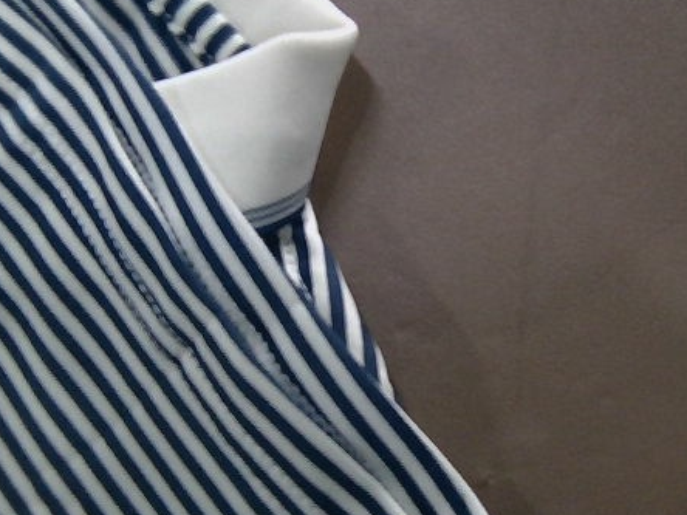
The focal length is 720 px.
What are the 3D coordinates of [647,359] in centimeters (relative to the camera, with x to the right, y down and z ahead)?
(6.4, 2.2, 14.8)

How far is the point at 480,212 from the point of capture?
0.520 feet

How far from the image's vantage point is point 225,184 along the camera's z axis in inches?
6.00

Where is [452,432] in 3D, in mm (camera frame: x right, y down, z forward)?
(24, 38, 153)

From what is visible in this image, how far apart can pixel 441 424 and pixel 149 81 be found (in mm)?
100

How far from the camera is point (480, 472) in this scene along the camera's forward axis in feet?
0.494

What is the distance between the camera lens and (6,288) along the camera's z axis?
16.4 cm

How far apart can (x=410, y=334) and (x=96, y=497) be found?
76mm

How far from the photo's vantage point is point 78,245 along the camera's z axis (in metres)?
0.162

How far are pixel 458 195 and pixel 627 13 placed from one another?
55mm

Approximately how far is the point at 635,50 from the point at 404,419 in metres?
0.096

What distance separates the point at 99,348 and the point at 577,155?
0.113m

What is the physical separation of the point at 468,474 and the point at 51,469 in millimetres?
90

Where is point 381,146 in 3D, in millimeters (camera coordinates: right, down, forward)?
(9, -25, 165)

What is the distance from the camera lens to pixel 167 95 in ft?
0.520

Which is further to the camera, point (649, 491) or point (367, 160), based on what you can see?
point (367, 160)

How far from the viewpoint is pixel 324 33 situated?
151 mm

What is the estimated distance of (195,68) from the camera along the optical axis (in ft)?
0.548

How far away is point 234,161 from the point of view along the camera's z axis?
0.498 ft

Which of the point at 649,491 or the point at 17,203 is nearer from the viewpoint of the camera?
the point at 649,491
